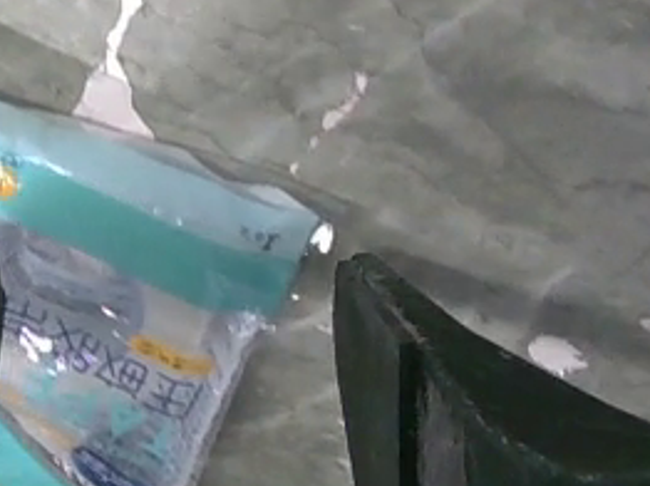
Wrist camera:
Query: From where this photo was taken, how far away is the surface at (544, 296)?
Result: It's 15.5 centimetres away.
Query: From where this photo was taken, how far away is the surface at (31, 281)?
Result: It's 15.6 centimetres away.
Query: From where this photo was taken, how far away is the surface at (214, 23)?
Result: It's 14.3 centimetres away.
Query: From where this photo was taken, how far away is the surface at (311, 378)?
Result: It's 17.6 centimetres away.
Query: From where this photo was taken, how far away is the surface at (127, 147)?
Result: It's 14.8 centimetres away.
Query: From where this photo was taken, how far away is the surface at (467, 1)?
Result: It's 13.3 centimetres away.
